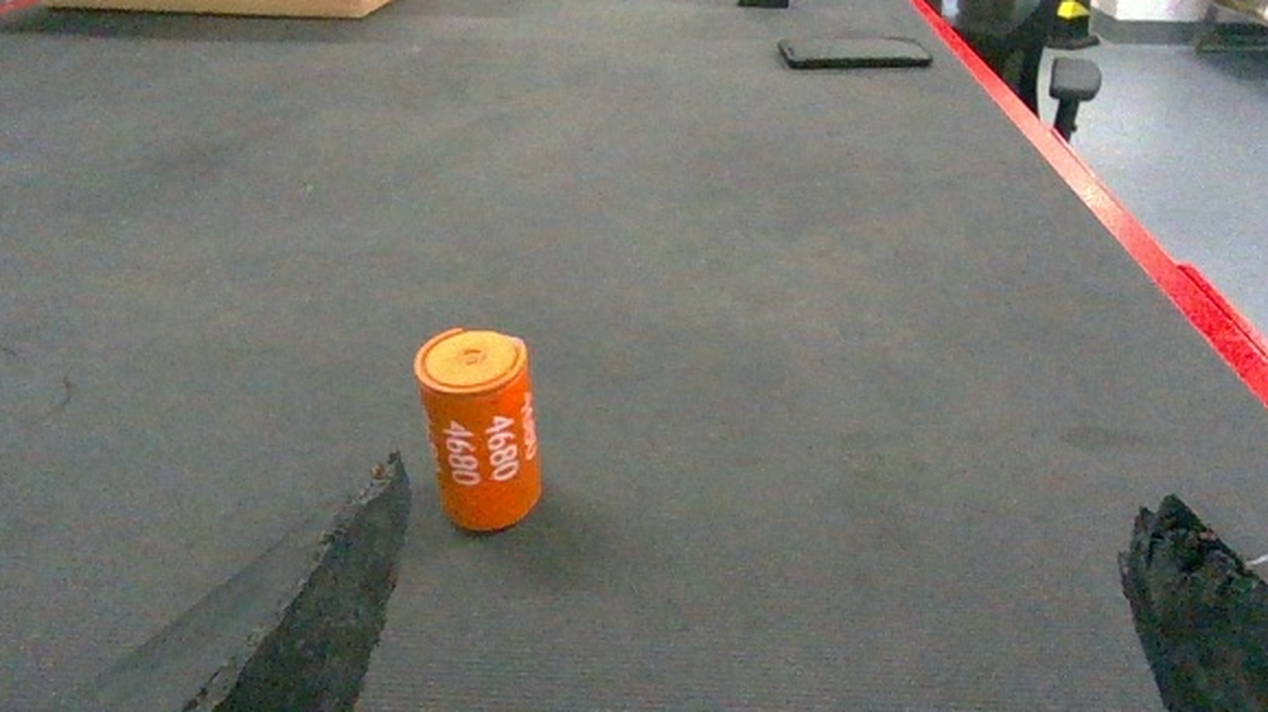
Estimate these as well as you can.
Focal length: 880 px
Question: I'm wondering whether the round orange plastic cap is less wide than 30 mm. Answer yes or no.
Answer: no

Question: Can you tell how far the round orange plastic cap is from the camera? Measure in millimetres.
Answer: 361 mm or so.

